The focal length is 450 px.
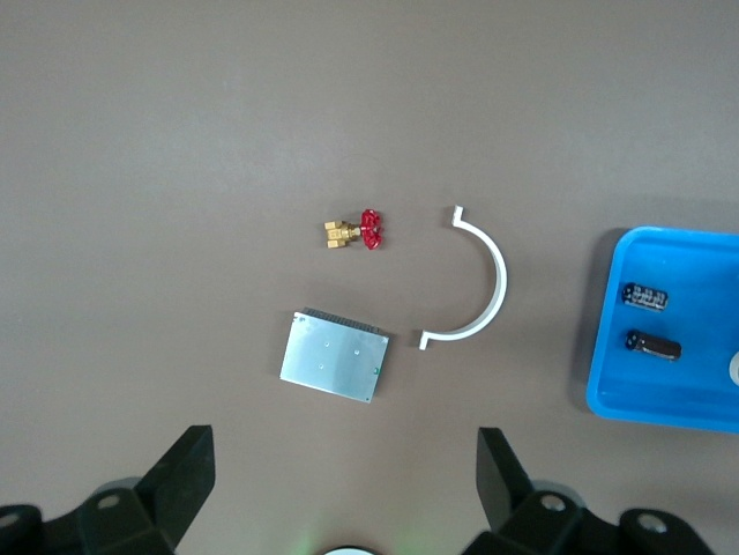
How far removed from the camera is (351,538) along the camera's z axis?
695mm

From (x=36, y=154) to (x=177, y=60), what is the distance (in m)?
0.239

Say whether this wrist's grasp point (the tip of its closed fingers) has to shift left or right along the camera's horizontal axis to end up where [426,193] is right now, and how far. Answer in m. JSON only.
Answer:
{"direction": "right", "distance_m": 0.082}

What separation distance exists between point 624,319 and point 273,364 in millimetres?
498

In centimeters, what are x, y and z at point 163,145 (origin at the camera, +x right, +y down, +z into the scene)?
(-28.5, -18.6, 60.4)

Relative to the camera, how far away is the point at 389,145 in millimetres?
590

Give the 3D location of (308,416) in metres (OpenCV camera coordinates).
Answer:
(-0.095, 0.199, 0.663)

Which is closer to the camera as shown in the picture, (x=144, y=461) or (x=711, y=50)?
(x=711, y=50)

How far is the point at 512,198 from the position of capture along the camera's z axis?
594 millimetres

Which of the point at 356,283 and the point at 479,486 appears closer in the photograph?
the point at 479,486

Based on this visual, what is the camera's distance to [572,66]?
1.844 feet

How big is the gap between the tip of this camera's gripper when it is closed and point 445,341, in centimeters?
48.3

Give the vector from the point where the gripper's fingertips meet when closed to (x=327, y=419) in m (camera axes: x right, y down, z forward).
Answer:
(-0.058, 0.140, 0.498)

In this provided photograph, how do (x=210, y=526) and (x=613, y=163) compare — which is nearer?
(x=613, y=163)

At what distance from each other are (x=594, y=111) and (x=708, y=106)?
0.465 ft

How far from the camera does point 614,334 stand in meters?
0.618

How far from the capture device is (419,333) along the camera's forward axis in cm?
63.3

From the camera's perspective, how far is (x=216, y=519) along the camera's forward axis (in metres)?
0.700

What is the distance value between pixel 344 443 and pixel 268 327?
0.207 m

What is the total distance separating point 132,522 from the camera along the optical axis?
0.315 ft

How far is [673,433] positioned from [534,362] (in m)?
0.232

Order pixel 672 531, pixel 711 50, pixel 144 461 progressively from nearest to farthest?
pixel 672 531 → pixel 711 50 → pixel 144 461

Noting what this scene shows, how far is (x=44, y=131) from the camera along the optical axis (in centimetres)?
60.7

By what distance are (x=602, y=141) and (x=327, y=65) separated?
1.212 ft

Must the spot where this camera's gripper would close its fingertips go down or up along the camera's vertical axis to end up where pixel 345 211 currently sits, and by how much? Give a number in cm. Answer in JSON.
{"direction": "up", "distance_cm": 15.9}

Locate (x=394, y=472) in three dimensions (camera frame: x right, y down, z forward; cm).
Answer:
(3.2, 28.6, 67.2)

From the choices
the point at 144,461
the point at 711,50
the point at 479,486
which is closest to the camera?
the point at 479,486
